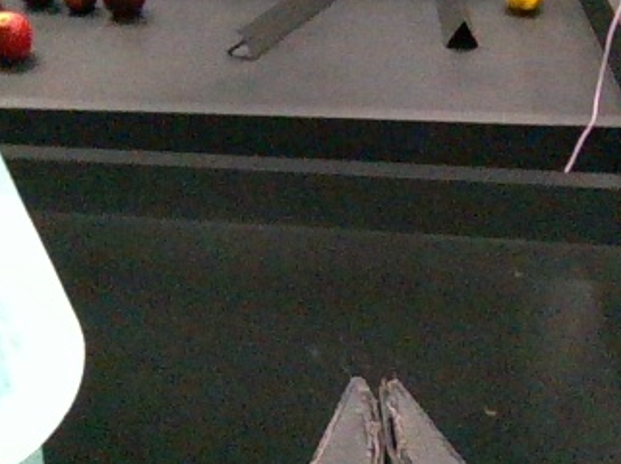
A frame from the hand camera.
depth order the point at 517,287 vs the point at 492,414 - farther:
The point at 517,287
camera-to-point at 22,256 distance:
23.9 cm
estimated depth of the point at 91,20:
129.6 cm
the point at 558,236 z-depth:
77.1 cm
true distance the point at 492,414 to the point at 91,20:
99.8 cm
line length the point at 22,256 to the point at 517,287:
56.2 cm
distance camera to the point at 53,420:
20.7 cm
